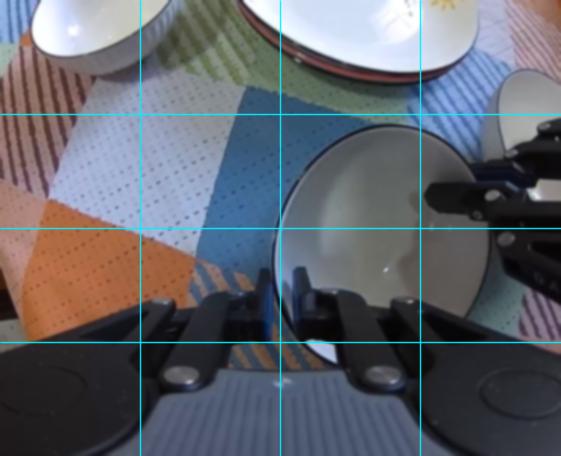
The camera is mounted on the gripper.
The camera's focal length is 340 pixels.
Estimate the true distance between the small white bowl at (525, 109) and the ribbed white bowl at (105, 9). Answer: I get 13.5 inches.
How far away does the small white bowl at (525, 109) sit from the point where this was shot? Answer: Its depth is about 8.1 inches.
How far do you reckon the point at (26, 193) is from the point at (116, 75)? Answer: Looks like 4.6 inches.
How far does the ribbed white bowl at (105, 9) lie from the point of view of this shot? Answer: The ribbed white bowl at (105, 9) sits about 8.2 inches away.
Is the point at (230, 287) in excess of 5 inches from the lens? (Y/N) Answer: Y
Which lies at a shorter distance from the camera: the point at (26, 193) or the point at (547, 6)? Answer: The point at (26, 193) is closest.
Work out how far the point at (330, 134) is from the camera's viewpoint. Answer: Close to 9.1 inches.
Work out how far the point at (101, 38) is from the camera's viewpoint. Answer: About 8.5 inches from the camera.
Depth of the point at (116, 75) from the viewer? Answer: It's 9.0 inches away.
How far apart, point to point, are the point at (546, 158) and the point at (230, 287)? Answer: Estimated: 7.6 inches.
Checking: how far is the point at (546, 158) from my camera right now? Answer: That's 5.1 inches.
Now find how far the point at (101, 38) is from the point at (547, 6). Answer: roughly 20.9 inches
